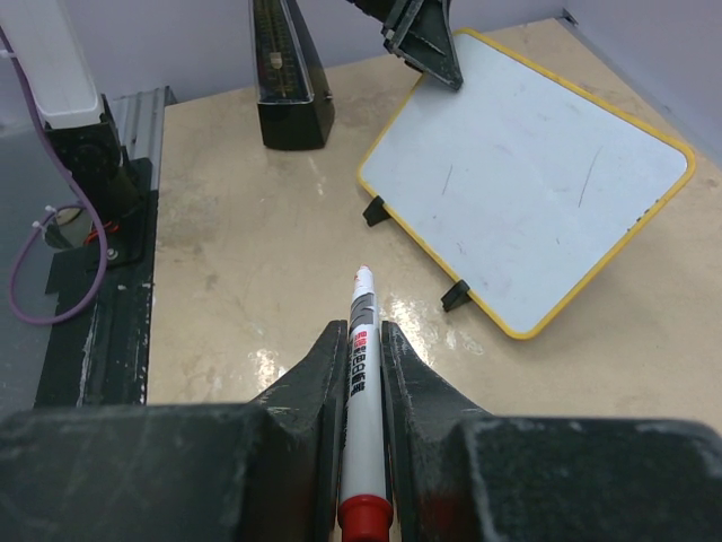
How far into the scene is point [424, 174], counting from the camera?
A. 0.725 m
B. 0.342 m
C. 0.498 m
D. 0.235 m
C

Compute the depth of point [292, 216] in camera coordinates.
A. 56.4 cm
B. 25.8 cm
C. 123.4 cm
A

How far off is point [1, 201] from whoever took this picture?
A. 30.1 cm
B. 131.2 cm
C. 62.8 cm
C

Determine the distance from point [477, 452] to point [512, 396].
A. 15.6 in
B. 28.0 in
A

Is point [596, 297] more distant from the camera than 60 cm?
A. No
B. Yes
A

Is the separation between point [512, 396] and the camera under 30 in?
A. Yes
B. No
A

